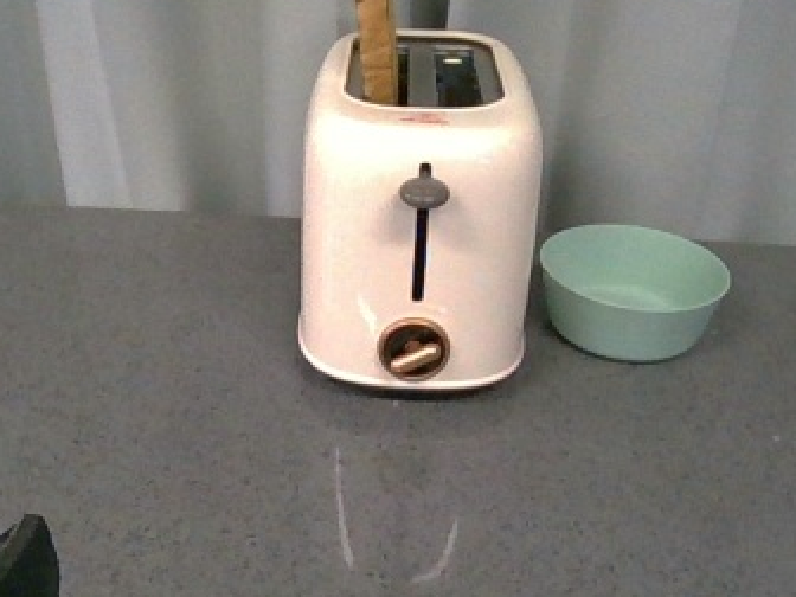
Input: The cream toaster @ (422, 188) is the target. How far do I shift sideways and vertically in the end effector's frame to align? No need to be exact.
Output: Right 1 in and down 4 in
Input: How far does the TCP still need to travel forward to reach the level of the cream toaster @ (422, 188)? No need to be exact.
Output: 14 in
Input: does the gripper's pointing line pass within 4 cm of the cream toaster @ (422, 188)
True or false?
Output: False
